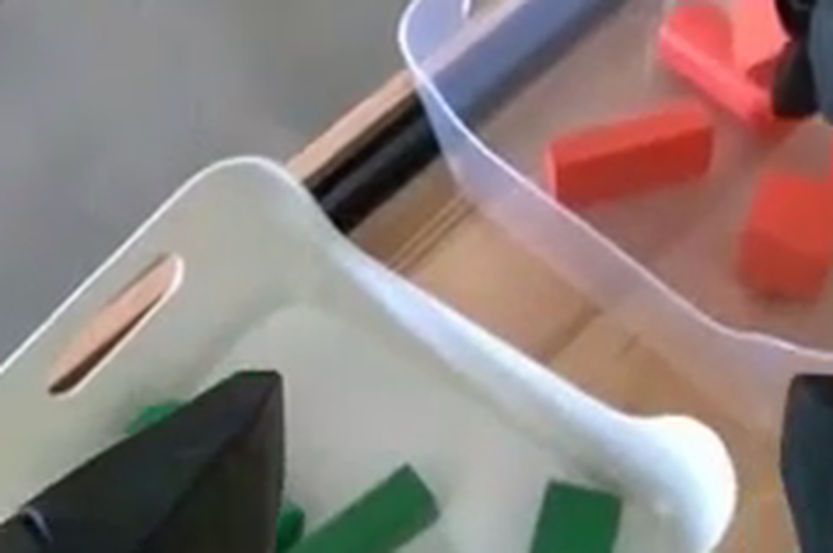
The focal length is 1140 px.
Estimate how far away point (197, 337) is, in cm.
40.0
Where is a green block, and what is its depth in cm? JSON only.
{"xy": [579, 519], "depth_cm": 35.4}
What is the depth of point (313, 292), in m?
0.421
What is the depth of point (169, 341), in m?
0.389
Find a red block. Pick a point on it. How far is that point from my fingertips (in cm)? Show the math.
Where the fingertips would meet: pixel (558, 431), depth ≈ 11.0 cm
Red block: pixel (610, 159), depth ≈ 41.9 cm
Forward = object depth - fingertip depth = 41.9 - 11.0 = 30.9 cm
Right of the fingertips ≈ 4.8 cm
Down from the fingertips ≈ -4.6 cm
Distance = sqrt(forward^2 + right^2 + down^2) = sqrt(30.9^2 + 4.8^2 + (-4.6)^2) = 31.6 cm
